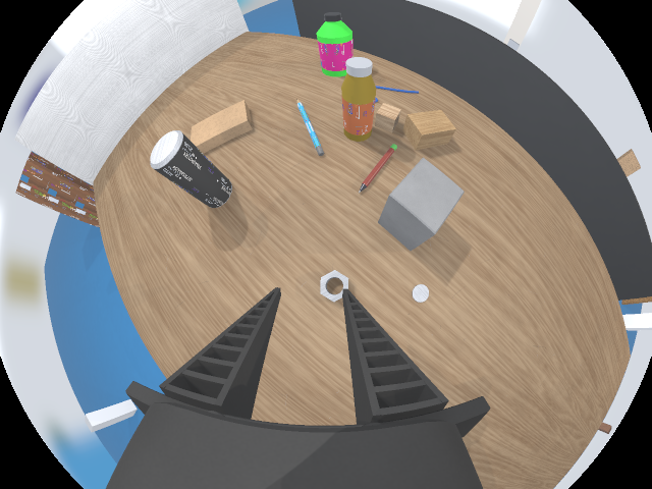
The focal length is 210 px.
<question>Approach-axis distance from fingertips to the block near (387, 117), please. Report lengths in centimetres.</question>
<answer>That'd be 20.0 cm.</answer>
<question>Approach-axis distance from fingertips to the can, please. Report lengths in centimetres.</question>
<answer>That'd be 10.9 cm.</answer>
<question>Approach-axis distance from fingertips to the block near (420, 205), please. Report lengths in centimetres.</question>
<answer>That'd be 7.1 cm.</answer>
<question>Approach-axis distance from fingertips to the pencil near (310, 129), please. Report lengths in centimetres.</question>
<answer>That'd be 22.9 cm.</answer>
